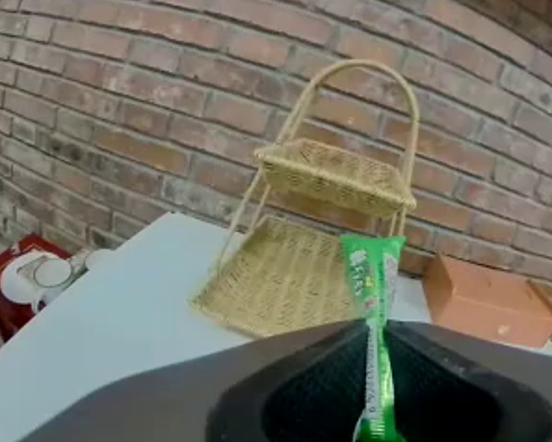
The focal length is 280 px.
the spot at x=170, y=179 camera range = 55.8 cm
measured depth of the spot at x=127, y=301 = 35.4 cm
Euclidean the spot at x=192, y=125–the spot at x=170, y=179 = 11.5 cm
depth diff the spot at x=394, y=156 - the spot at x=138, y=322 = 11.8 cm
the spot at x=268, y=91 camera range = 45.8 cm
